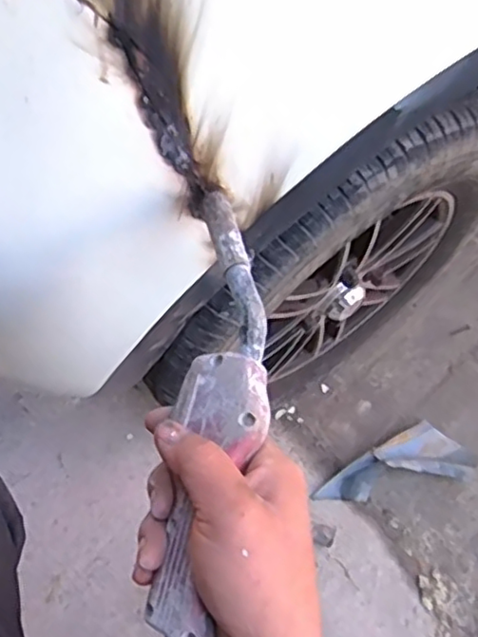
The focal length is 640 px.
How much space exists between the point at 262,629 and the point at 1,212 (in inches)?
11.15

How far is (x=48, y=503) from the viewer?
874 millimetres

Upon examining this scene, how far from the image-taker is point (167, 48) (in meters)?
0.35

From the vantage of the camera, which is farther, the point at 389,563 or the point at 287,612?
the point at 389,563

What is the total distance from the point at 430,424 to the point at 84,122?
82.7cm

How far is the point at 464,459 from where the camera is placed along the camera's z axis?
100.9cm

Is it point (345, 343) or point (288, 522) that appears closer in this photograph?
point (288, 522)

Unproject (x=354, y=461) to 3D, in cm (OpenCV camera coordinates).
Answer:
(18.2, 22.7, 100.4)

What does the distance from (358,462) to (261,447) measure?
69.5cm

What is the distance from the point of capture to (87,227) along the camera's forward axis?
0.42 meters

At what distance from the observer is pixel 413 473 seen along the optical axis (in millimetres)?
1012

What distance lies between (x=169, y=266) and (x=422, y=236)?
49.0 cm

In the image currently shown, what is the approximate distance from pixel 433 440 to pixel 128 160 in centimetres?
79.0

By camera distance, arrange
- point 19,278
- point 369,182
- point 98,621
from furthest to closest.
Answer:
1. point 98,621
2. point 369,182
3. point 19,278

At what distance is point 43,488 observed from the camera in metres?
0.88

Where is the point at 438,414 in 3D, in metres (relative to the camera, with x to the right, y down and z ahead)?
(0.328, 0.160, 1.064)

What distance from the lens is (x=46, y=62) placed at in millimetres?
339

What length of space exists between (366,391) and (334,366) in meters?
0.07

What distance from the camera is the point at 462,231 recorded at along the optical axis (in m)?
0.90

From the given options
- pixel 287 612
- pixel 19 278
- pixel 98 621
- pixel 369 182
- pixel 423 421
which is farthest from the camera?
pixel 423 421

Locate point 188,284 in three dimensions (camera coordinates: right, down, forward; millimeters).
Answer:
(-38, -25, 488)

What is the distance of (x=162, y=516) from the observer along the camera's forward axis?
13.02 inches

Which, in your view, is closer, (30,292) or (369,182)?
(30,292)
